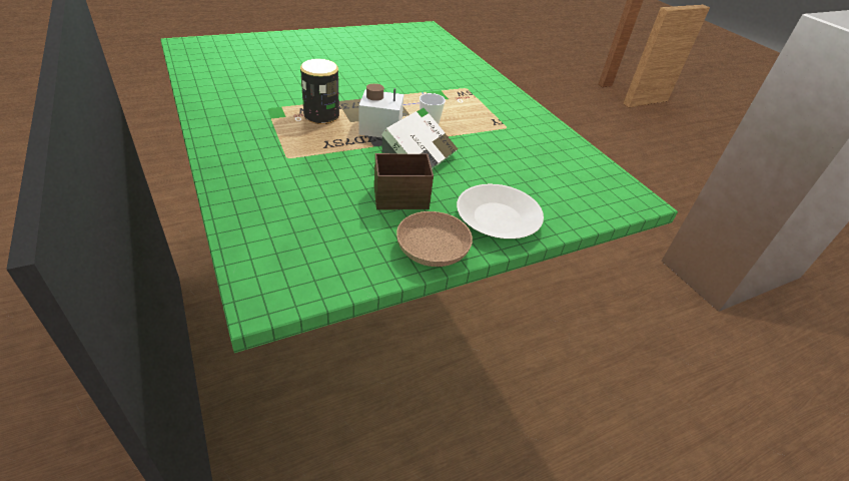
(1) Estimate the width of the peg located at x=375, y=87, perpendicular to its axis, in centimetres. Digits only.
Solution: 3.5
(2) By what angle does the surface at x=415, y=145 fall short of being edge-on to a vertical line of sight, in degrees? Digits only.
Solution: 59
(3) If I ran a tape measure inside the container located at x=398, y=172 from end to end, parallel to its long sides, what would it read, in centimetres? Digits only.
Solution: 8.6
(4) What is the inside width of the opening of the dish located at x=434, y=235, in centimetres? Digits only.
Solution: 11.3
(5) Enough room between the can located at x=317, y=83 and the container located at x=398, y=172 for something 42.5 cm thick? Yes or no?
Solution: no
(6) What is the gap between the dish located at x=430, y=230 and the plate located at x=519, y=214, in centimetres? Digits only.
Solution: 1.0
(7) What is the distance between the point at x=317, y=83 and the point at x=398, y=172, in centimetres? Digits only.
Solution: 26.5
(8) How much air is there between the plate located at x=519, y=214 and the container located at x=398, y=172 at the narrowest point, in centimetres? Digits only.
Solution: 4.5
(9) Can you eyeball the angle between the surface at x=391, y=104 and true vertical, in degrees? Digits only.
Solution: 87
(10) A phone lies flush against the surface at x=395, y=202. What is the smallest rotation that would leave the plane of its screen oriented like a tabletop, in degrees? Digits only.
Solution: 90
